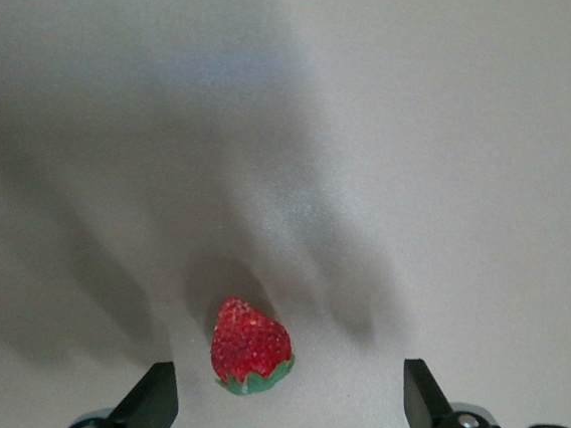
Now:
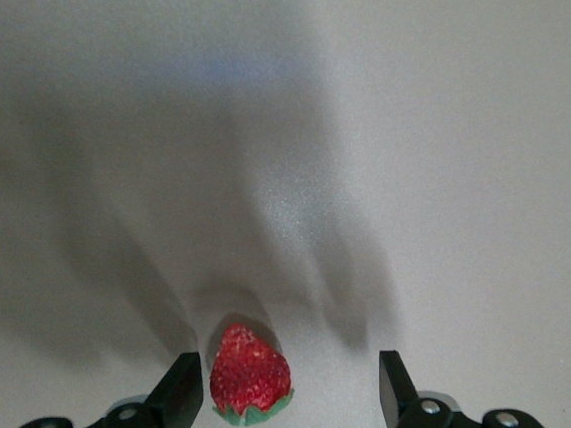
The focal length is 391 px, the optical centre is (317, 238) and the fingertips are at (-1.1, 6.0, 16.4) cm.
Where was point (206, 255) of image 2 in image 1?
[194, 235]
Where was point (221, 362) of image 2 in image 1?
[219, 334]
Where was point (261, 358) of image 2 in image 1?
[258, 326]
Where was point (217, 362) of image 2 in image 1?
[216, 335]
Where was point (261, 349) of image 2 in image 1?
[258, 317]
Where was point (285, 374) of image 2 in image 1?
[284, 340]
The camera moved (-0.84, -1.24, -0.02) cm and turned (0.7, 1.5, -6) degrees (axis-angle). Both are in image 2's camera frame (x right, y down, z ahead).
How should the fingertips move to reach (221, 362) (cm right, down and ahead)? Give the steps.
Same point in image 1: (219, 334)
Lens distortion: small
With the camera's turn undone = (219, 334) rotated by (-0.7, -1.5, 6) degrees = (198, 328)
Disparity in y = 328 - 362 = -34 px
Pixels from centre = 328 - 238 = 90 px
Depth = (focal length * move down - pixels from centre * move ahead) / disparity = (391 * (-1.24) - 90 * (-0.02)) / (-34) = (-484.84 - (-1.8)) / (-34) = -483.04 / (-34) = 14.2 cm
Right of the camera = (x - centre x) * depth / focal length = (221 - 317) * 14.2 / 391 = -3.5 cm
Down from the camera = (y - centre y) * depth / focal length = (362 - 238) * 14.2 / 391 = 4.5 cm
From the fingertips = (right, down, depth) - fingertips = (-3.5, 4.5, 14.2) - (-1.1, 6.0, 16.4) = (-2.4, -1.5, -2.2) cm
Between the fingers? maybe
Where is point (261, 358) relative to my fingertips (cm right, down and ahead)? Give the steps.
Same point in image 1: (258, 326)
Lens distortion: small
With the camera's turn undone = (258, 326) rotated by (-0.7, -1.5, 6) degrees = (238, 324)
Disparity in y = 324 - 358 = -34 px
Pixels from centre = 324 - 238 = 86 px
Depth = (focal length * move down - pixels from centre * move ahead) / disparity = (391 * (-1.24) - 86 * (-0.02)) / (-34) = (-484.84 - (-1.72)) / (-34) = -483.12 / (-34) = 14.2 cm
Right of the camera = (x - centre x) * depth / focal length = (261 - 317) * 14.2 / 391 = -2.0 cm
Down from the camera = (y - centre y) * depth / focal length = (358 - 238) * 14.2 / 391 = 4.4 cm
From the fingertips = (right, down, depth) - fingertips = (-2.0, 4.4, 14.2) - (-1.1, 6.0, 16.4) = (-0.9, -1.6, -2.2) cm
Between the fingers? no
